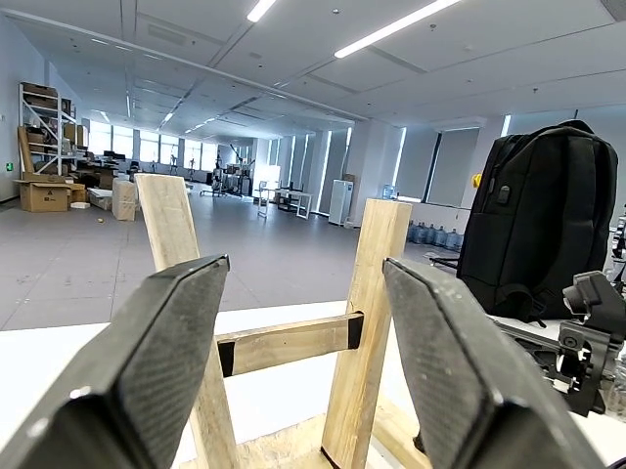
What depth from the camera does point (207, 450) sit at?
0.159 m

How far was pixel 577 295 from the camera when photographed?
24.0cm

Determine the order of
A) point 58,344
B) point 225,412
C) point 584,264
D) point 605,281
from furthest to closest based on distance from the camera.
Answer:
point 584,264 > point 58,344 > point 605,281 > point 225,412

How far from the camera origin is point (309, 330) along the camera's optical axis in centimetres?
20.4

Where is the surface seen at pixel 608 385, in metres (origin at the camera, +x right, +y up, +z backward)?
(0.207, -0.095, -0.204)

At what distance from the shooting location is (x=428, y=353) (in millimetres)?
66

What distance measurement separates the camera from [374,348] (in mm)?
223

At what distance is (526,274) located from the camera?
2.083ft

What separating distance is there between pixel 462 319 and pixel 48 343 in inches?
18.23

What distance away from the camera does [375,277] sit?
8.93 inches

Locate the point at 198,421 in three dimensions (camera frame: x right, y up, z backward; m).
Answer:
(-0.060, -0.090, -0.156)

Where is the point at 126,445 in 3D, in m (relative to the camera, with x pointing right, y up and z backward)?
(-0.032, -0.034, -0.052)

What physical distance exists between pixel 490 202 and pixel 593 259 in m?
0.228

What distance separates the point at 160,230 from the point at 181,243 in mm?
11

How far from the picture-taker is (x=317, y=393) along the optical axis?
13.63 inches

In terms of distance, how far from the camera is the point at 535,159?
1.989 ft

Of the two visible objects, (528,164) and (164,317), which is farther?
(528,164)

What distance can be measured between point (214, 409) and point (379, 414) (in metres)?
0.198

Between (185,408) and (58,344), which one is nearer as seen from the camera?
(185,408)

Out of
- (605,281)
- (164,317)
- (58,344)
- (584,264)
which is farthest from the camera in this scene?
(584,264)

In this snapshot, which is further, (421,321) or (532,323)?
(532,323)

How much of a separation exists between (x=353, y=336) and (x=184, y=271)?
0.172m
